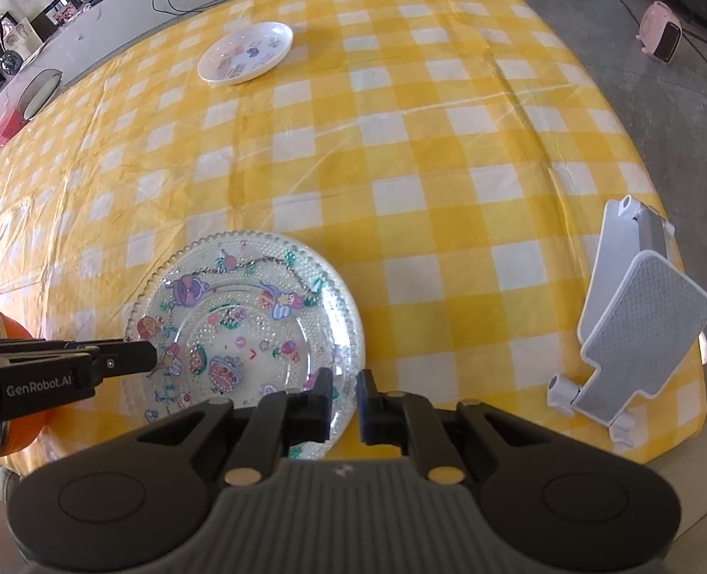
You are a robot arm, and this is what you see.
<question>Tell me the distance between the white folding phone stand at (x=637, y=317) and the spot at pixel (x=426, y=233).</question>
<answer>~12.9 cm</answer>
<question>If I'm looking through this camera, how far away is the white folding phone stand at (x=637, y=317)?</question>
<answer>~12.6 cm</answer>
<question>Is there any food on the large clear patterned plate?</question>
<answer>No, the plate looks empty, with only printed decorations on it.</answer>
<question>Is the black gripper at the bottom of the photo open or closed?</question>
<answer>Its fingers are nearly closed, with only a narrow gap between the tips.</answer>
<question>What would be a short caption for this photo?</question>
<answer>Robot gripper over a checkered tablecloth</answer>
